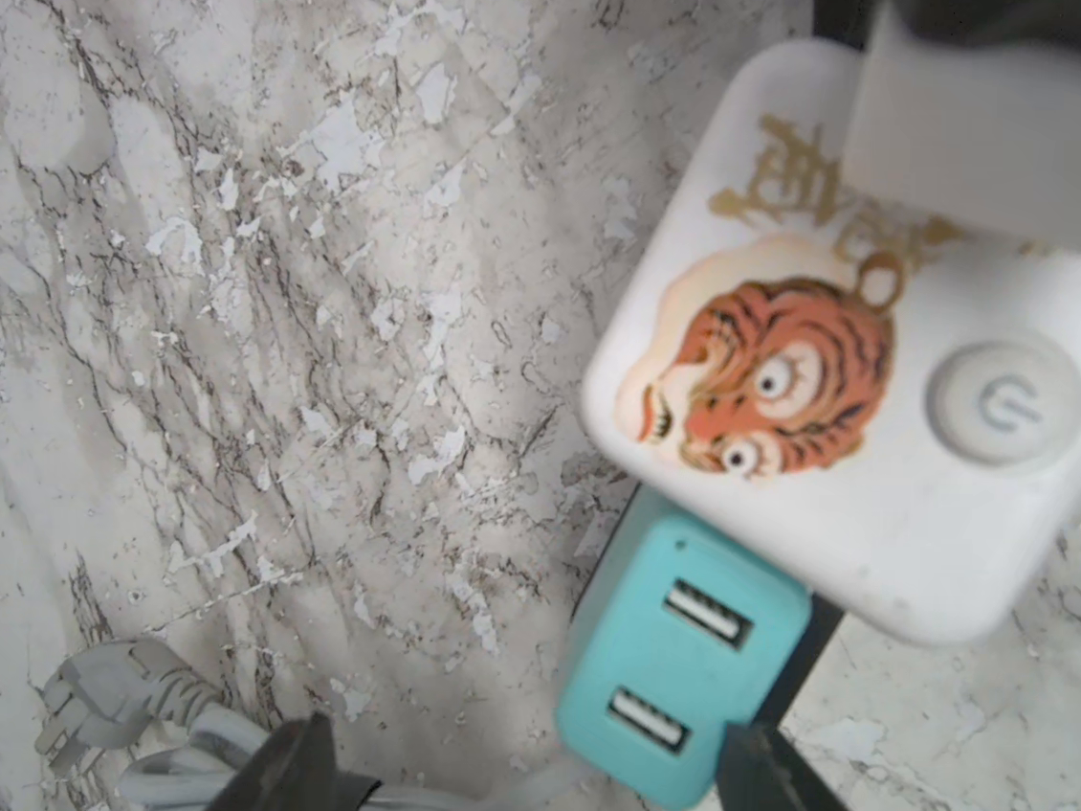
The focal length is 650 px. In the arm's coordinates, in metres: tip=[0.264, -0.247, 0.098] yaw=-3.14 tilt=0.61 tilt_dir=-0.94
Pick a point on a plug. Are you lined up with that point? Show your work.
Plug: at (700, 635)
Going straight down, the gripper lands at: (537, 733)
Gap right in the picture ≈ 0.025 m
Gap up in the picture ≈ 0.018 m
Picture right, in the arm's axes = (cos(yaw), sin(yaw)) = (cos(-3.14), sin(-3.14)) = (-1.000, -0.002)
Picture up, in the arm's axes = (-sin(yaw), cos(yaw)) = (0.002, -1.000)
Move = gap right · picture right + gap up · picture up = 0.025 · (-1.000, -0.002) + 0.018 · (0.002, -1.000) = (-0.025, -0.018) m
New position = tip + move = (0.264, -0.247) + (-0.025, -0.018) = (0.239, -0.265) m
Length of the move = √((-0.025)² + (-0.018)²) = 0.031 m
Lined up (within 0.02 m)? 0.031 ≥ 0.02, so no
